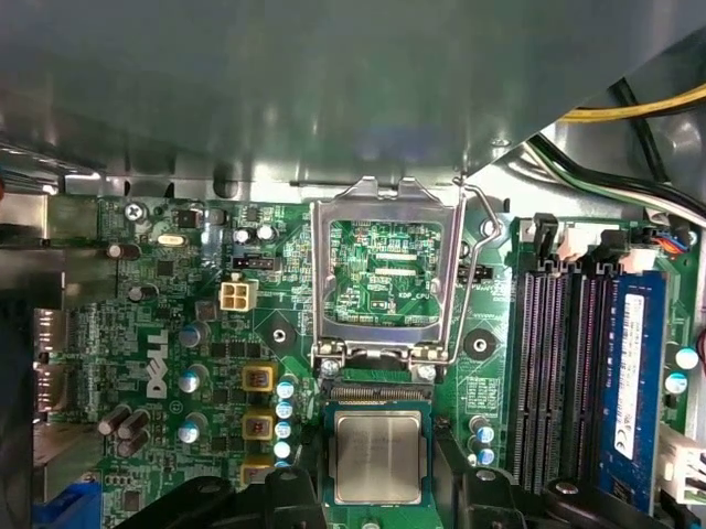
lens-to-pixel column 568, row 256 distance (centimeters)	14.6
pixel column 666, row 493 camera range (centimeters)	14.8
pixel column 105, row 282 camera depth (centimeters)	15.8
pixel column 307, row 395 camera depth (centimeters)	16.4
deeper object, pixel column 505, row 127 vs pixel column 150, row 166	pixel column 150, row 166
